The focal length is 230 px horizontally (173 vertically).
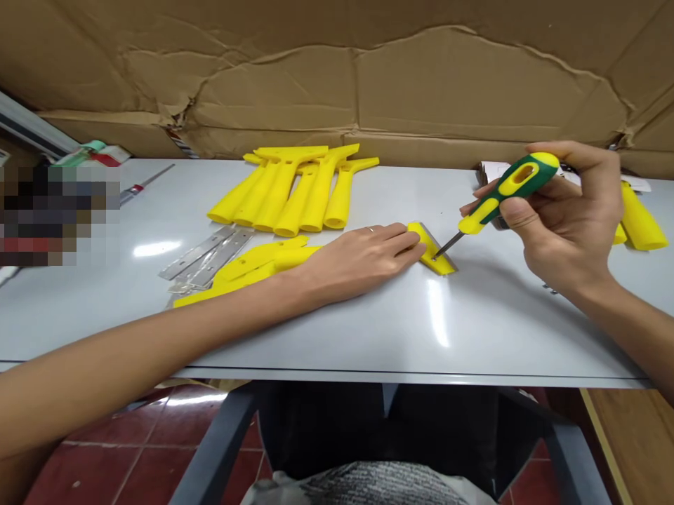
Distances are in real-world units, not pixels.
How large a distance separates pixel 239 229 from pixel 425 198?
0.262 meters

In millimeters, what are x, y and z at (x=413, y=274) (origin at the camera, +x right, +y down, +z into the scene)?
(87, 35, 246)

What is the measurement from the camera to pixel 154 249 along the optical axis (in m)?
0.337

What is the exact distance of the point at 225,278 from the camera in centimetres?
29.3

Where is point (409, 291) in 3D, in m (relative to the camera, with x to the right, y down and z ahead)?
(0.080, 0.057, 0.238)

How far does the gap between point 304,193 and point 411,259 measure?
0.640 ft

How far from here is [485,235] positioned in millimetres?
255

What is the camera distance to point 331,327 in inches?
9.27

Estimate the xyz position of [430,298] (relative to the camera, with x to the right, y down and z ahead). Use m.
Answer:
(0.101, 0.067, 0.230)

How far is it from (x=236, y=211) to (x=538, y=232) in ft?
1.075

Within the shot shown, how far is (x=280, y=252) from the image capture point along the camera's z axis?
294 mm

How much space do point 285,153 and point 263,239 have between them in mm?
176

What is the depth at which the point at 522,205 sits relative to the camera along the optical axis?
0.140 meters

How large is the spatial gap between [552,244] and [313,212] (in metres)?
0.251

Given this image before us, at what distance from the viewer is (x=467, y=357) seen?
193mm

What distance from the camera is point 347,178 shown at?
1.113 feet

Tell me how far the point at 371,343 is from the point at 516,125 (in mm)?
429

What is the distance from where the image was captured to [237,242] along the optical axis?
0.321 meters
